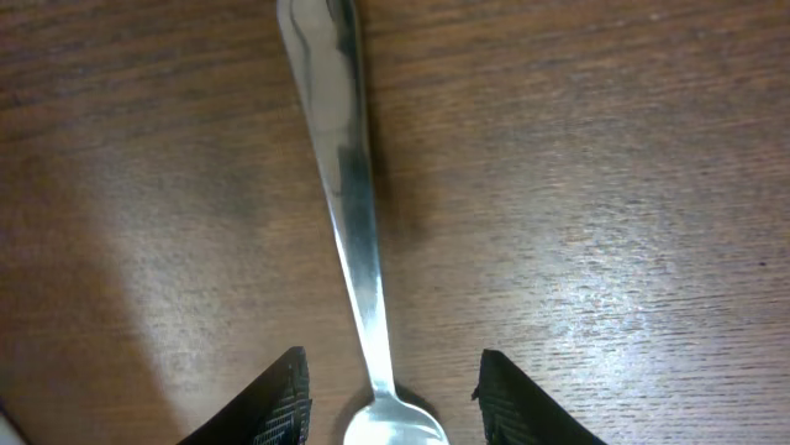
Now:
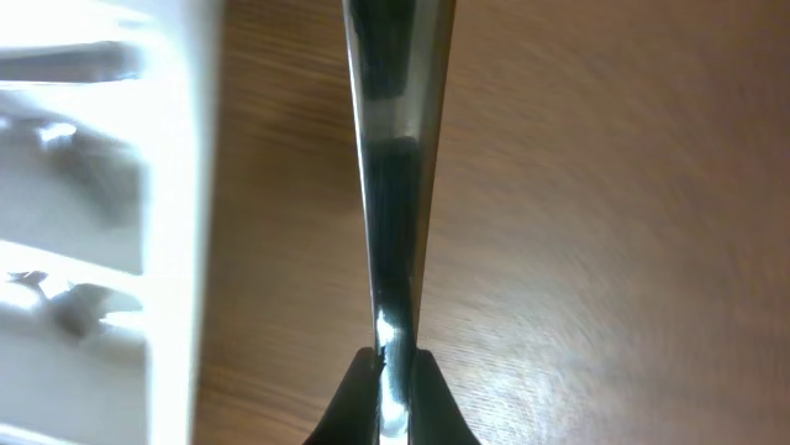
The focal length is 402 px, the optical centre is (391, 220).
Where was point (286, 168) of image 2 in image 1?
out of view
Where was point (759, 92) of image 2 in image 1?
out of view
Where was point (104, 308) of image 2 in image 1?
out of view
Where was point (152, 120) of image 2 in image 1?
out of view
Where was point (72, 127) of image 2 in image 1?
out of view
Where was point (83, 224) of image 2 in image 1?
out of view
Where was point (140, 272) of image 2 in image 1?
out of view
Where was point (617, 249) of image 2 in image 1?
[500, 129]
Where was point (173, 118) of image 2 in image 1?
out of view
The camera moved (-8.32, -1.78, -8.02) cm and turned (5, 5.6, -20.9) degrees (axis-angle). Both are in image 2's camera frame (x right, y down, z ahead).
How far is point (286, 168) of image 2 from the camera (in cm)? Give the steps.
Match in image 1: out of view, so can't triangulate
Depth by eye ≈ 19.1 cm
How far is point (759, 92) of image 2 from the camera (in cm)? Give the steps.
Match in image 1: out of view, so can't triangulate
Depth by eye ≈ 16.1 cm
